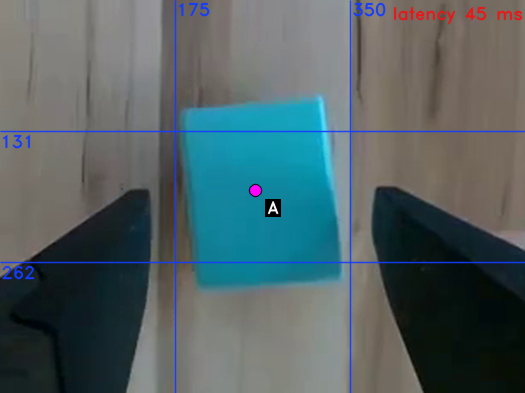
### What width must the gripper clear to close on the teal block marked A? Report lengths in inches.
Roughly 1.2 in.

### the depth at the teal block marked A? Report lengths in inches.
Roughly 4.5 in.

